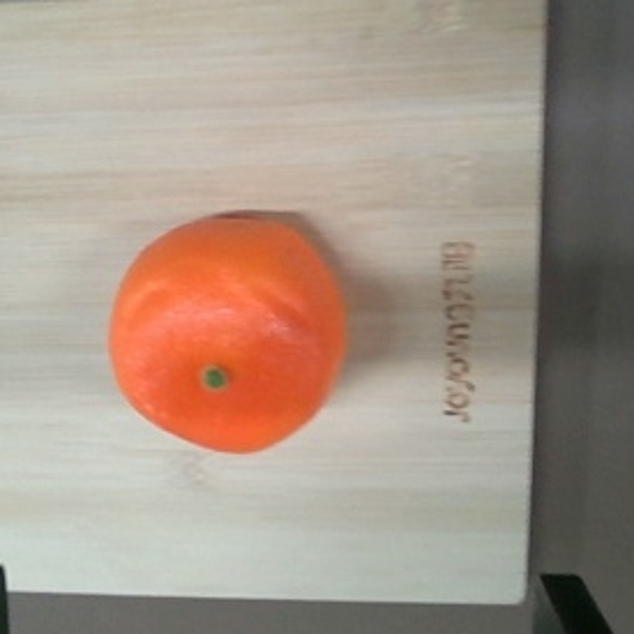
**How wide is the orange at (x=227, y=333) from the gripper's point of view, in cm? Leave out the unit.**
7.4

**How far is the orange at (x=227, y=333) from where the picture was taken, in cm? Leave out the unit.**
25.8

